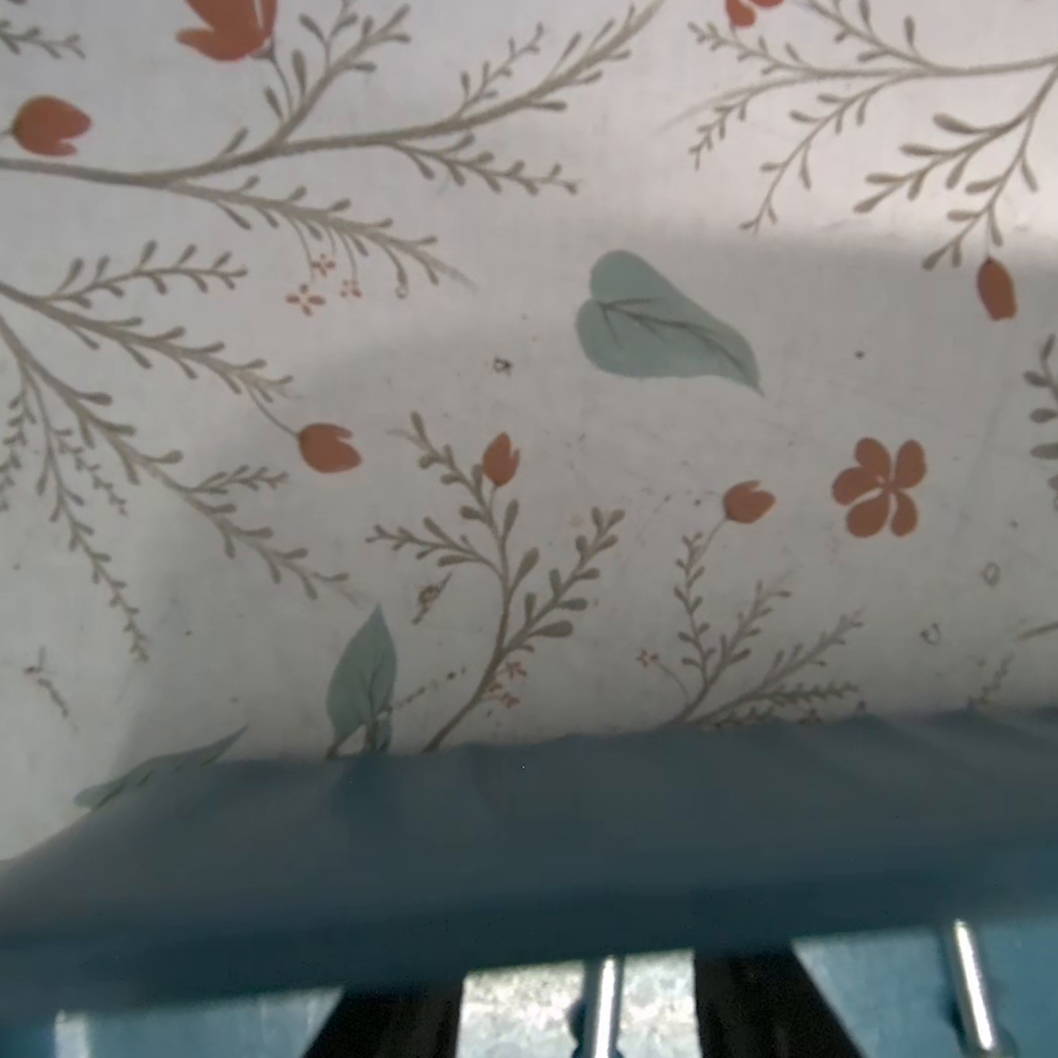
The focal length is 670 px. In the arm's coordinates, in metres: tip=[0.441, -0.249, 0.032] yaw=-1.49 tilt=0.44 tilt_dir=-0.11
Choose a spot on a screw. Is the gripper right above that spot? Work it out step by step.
Screw: pixel (598, 1028)
Going straight down, the gripper lands at: (559, 846)
Gap right in the picture ≈ 0.007 m
Gap up in the picture ≈ -0.029 m
Picture right, in the arm's axes = (cos(yaw), sin(yaw)) = (cos(-1.49), sin(-1.49)) = (0.081, -0.997)
Picture up, in the arm's axes = (-sin(yaw), cos(yaw)) = (0.997, 0.081)
Move = gap right × picture right + gap up × picture up = 0.007 × (0.081, -0.997) + (-0.029) × (0.997, 0.081) = (-0.028, -0.009) m
Target = tip + move = (0.441, -0.249) + (-0.028, -0.009) = (0.413, -0.258) m
Distance to move = √((-0.028)² + (-0.009)²) = 0.029 m
Lined up (within 0.02 m)? 0.029 ≥ 0.02, so no
